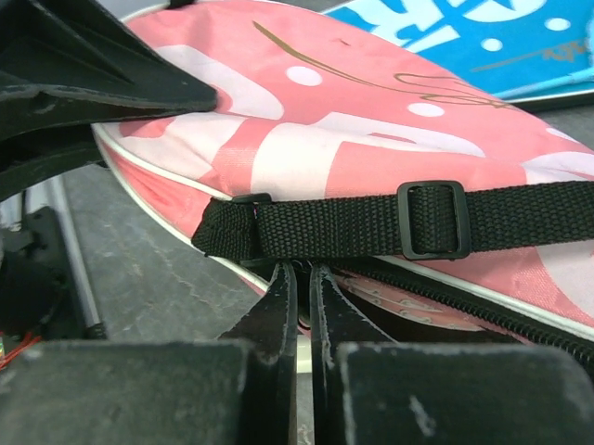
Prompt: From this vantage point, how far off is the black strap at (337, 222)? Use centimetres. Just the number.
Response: 12.5

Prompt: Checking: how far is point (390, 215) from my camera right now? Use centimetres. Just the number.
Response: 12.1

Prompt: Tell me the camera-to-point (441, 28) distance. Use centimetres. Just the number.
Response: 38.8

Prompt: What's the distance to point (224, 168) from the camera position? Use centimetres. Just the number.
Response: 14.8

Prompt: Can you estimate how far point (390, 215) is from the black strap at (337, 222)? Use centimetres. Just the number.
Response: 1.6

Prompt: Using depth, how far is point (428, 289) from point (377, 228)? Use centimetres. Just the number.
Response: 2.9

